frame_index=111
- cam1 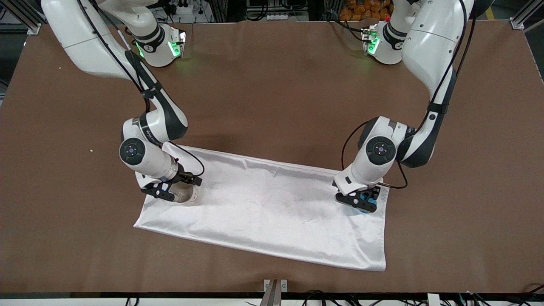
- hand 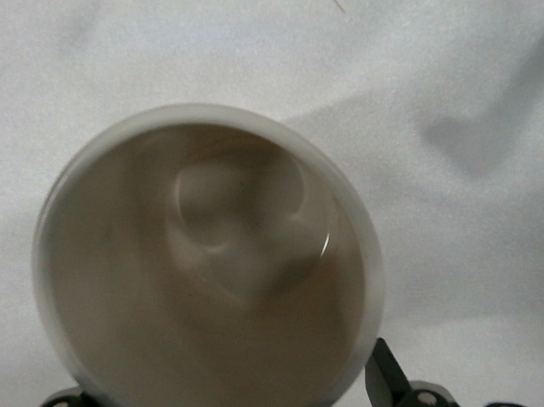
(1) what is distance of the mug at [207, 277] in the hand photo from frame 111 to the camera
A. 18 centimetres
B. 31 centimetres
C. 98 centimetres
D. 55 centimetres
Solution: A
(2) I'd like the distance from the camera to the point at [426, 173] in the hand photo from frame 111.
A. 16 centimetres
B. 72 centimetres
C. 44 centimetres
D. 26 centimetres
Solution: A
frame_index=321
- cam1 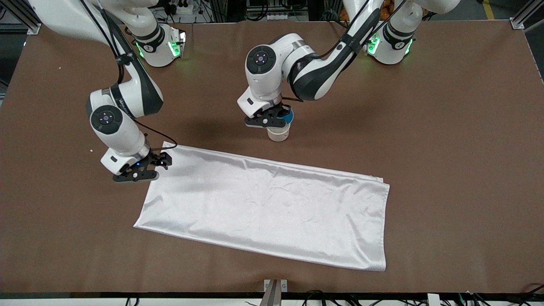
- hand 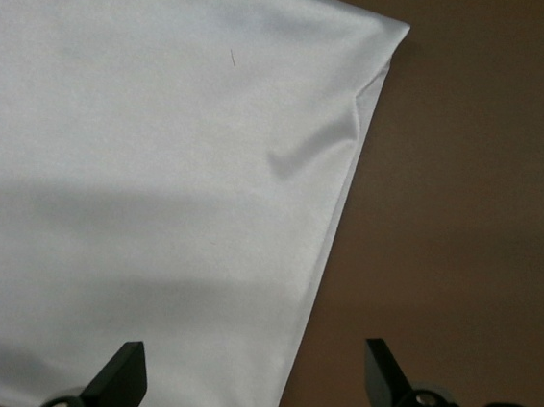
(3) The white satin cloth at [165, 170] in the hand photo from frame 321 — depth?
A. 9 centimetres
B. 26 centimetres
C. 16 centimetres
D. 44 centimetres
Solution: B
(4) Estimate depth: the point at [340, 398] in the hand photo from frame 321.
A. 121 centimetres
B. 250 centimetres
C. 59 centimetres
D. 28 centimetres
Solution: D
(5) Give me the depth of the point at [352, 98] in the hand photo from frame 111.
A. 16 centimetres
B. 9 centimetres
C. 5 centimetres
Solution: A
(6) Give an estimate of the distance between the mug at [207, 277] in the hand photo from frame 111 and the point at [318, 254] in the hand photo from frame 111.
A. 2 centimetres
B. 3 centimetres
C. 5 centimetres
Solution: C
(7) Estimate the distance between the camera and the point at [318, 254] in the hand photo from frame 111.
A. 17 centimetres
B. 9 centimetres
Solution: A
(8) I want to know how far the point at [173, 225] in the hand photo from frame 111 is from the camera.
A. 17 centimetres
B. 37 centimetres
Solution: A
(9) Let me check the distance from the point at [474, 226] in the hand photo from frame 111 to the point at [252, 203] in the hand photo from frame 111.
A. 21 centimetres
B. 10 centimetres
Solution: B
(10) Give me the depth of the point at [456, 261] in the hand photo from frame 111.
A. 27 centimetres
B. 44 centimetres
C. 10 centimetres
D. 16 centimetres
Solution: D
